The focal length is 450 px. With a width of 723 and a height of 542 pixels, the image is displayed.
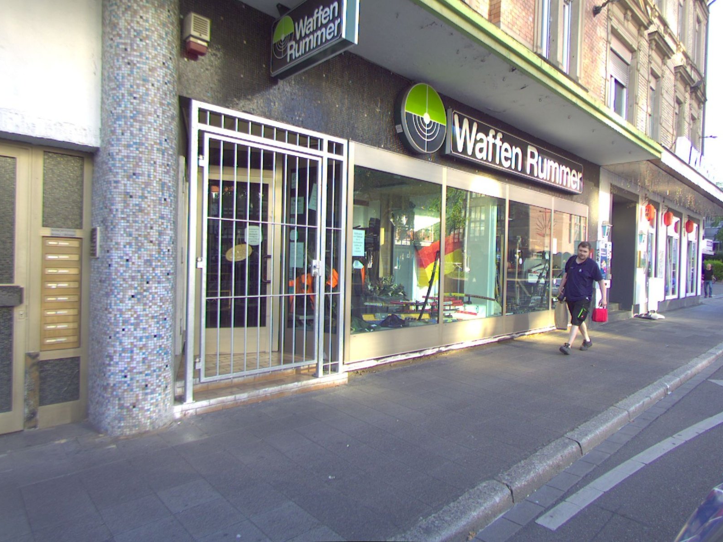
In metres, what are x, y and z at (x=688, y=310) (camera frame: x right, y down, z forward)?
(10.56, 1.23, 14.31)

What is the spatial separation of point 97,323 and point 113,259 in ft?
2.09

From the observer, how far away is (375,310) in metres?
6.90

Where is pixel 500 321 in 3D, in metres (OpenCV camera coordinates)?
(2.31, 0.81, 7.41)

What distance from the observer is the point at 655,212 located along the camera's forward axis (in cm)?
1407

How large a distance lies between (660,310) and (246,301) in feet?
46.2

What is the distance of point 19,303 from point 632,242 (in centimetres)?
1375

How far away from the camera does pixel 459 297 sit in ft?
26.6

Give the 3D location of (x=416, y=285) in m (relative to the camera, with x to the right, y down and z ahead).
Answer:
(0.92, 0.23, 7.39)

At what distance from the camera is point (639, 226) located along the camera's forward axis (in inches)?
490

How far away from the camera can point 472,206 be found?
7850mm

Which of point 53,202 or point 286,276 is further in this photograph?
point 286,276

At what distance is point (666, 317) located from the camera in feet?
39.5

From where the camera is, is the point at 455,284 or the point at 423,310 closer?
the point at 423,310

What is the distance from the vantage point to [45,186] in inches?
144

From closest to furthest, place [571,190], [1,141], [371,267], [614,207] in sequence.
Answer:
1. [1,141]
2. [371,267]
3. [571,190]
4. [614,207]

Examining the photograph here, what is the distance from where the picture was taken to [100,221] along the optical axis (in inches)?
147

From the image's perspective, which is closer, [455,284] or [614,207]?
[455,284]

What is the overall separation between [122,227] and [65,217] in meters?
0.67

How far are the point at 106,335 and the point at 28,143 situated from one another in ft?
5.23

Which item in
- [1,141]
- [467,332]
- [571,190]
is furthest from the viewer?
[571,190]

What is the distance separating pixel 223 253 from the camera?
36.2ft

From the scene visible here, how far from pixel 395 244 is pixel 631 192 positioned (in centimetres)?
805
